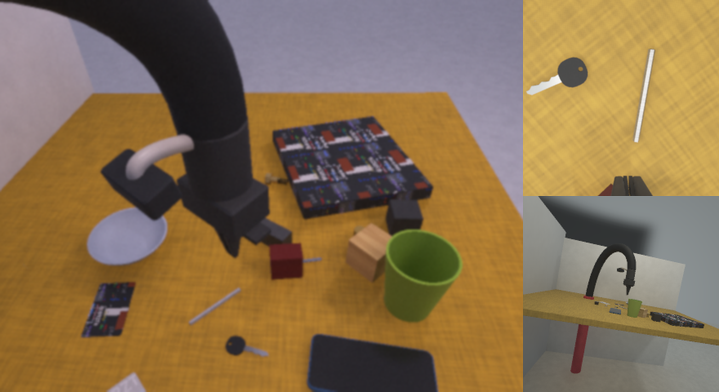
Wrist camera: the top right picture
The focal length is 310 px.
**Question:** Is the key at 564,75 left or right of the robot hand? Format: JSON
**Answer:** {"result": "left"}

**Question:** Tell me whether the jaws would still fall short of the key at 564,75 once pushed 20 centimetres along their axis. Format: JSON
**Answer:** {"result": false}

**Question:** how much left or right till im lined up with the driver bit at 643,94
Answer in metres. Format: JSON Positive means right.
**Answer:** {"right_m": 0.019}

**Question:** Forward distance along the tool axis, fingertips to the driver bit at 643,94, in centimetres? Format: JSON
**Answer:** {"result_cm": 9.9}

